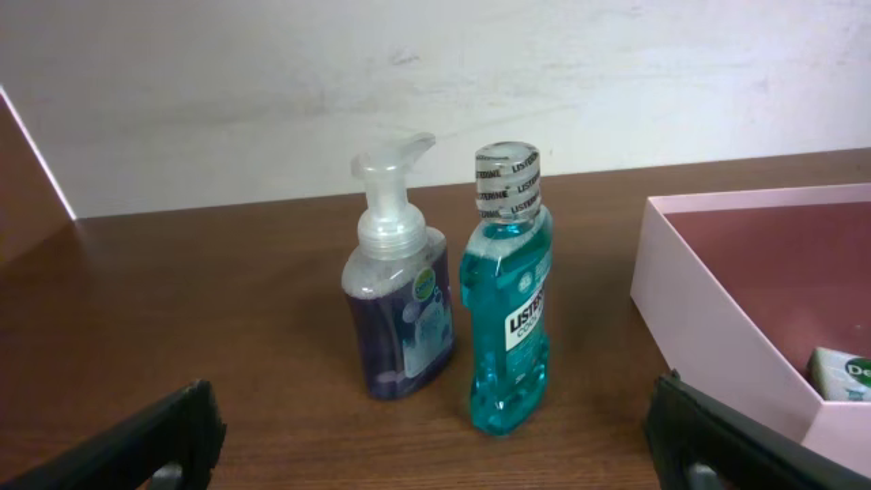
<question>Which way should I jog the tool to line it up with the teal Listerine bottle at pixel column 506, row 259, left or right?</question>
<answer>Right.</answer>
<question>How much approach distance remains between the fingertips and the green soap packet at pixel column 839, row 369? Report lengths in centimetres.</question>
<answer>Approximately 12.9 cm.</answer>
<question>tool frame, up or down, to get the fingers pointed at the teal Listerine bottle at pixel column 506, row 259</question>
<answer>Down.</answer>
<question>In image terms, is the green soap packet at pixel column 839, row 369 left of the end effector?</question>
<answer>No.</answer>
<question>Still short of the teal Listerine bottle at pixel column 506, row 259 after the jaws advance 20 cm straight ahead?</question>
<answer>No.</answer>
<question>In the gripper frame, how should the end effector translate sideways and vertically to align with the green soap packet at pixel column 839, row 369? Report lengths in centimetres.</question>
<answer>Right: 23.8 cm and down: 10.7 cm.</answer>
